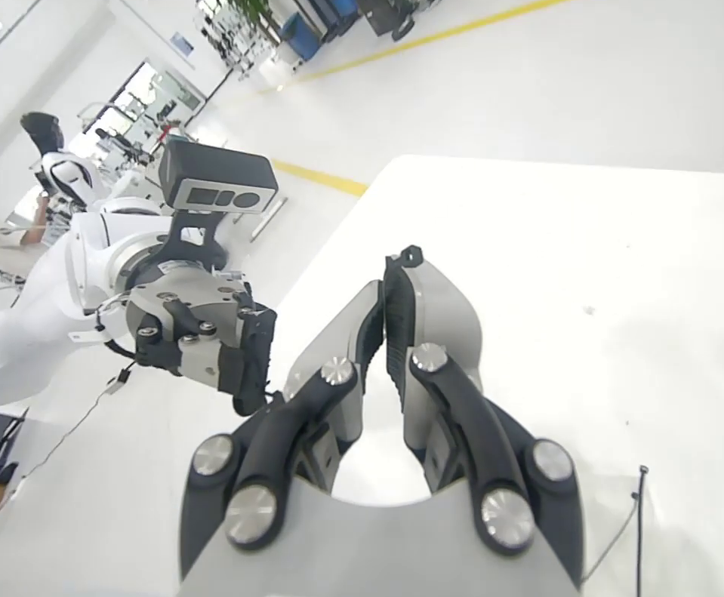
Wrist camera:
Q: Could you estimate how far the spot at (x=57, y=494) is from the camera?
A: 283.3 cm
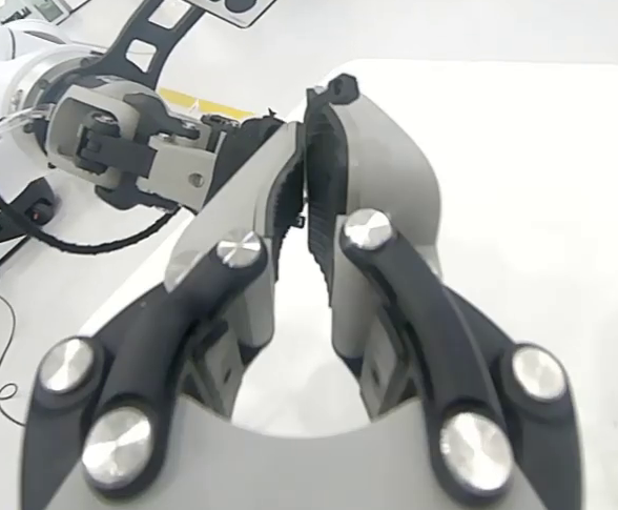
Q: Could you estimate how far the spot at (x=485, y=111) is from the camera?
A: 50.0 cm
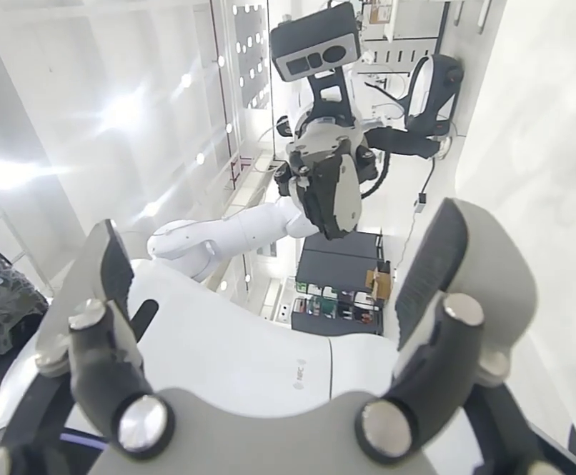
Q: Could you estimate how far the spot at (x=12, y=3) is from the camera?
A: 338.2 cm
